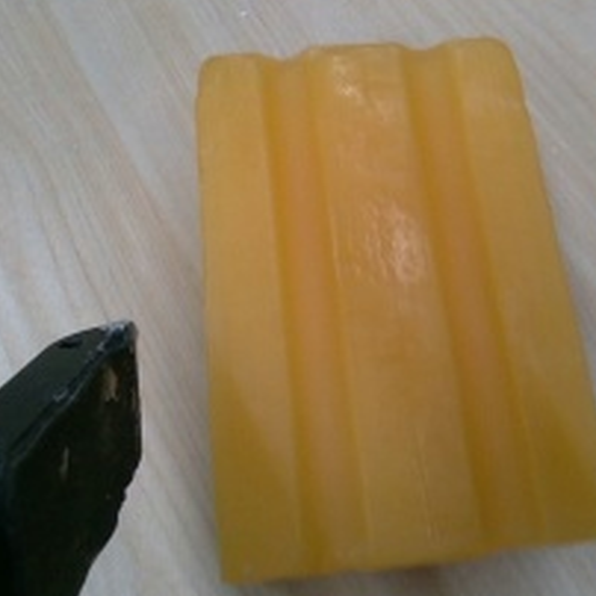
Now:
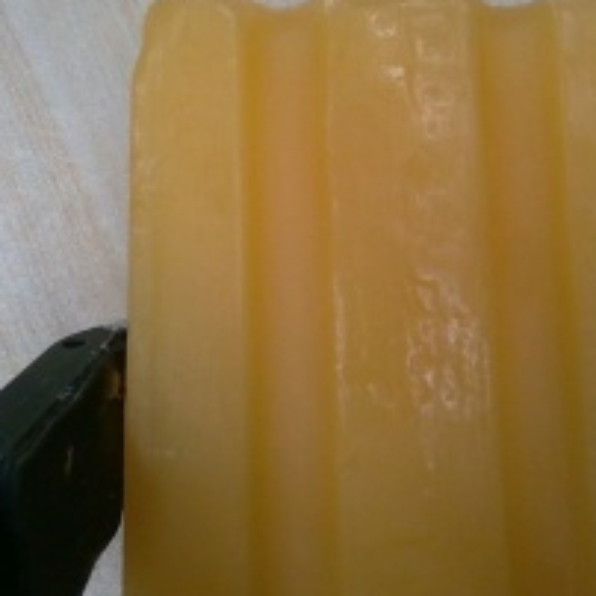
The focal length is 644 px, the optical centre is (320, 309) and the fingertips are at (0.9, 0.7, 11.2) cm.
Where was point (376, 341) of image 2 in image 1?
[357, 239]
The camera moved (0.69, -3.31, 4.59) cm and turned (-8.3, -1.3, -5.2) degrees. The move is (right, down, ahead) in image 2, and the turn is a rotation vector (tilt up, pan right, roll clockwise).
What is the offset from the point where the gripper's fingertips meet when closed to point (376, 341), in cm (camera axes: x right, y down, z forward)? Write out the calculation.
Match in image 1: (357, 239)
Lens distortion: small
With the camera's turn undone = (357, 239) rotated by (8.3, 1.3, 5.2) degrees = (384, 147)
Parallax in y = 147 - 341 = -194 px
Pixels from centre = 147 - 309 = -162 px
Depth = (focal length · move down - pixels from centre · move ahead) / parallax = (644 · (-3.31) - (-162) · 4.59) / (-194) = (-2131.64 - (-743.58)) / (-194) = -1388.06 / (-194) = 7.2 cm
Right of the camera = (x - centre x) · depth / focal length = (376 - 320) · 7.2 / 644 = 0.6 cm
Down from the camera = (y - centre y) · depth / focal length = (341 - 309) · 7.2 / 644 = 0.4 cm
From the fingertips = (right, down, depth) - fingertips = (0.6, 0.4, 7.2) - (0.9, 0.7, 11.2) = (-0.3, -0.3, -4.0) cm
Between the fingers? maybe
